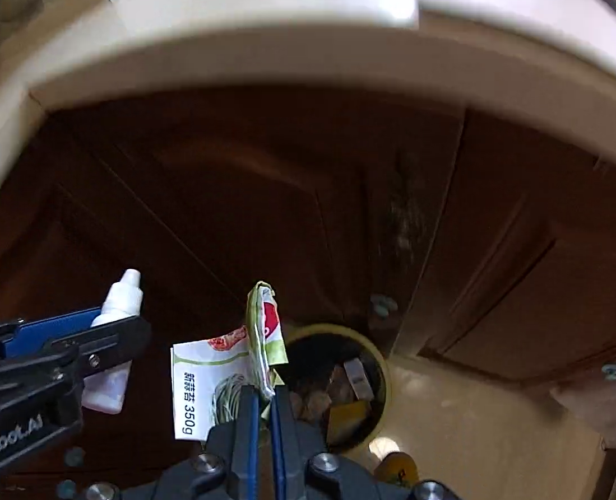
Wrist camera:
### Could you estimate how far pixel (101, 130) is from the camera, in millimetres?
238 mm from the camera.

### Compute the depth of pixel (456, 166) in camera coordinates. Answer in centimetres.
Depth: 17.0 cm.

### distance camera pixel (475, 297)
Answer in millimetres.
I'd say 323 mm.

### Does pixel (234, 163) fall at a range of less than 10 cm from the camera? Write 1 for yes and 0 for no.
0

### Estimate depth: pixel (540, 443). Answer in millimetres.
Roughly 587 mm.

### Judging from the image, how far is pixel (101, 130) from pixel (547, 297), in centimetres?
My estimate is 41.5 cm.

